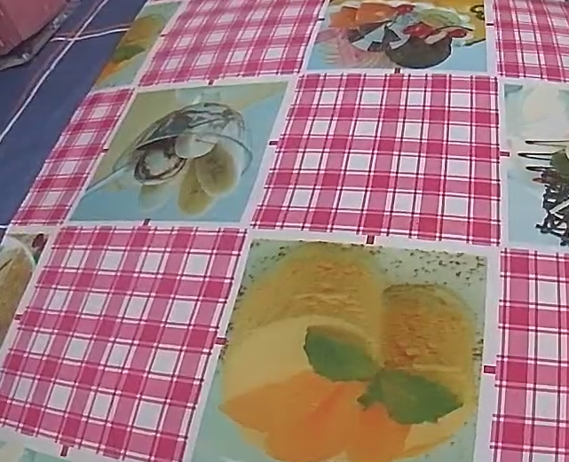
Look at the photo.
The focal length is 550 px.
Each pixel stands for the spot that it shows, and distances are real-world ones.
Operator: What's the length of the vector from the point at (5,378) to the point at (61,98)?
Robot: about 0.238 m
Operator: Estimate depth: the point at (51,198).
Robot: about 0.330 m
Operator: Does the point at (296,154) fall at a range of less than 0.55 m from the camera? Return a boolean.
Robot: true
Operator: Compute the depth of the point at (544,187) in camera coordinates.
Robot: about 0.254 m
